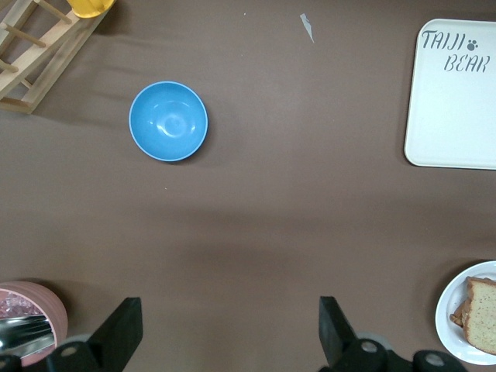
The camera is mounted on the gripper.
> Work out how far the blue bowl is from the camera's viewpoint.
approximately 54.8 cm
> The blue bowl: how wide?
approximately 13.5 cm
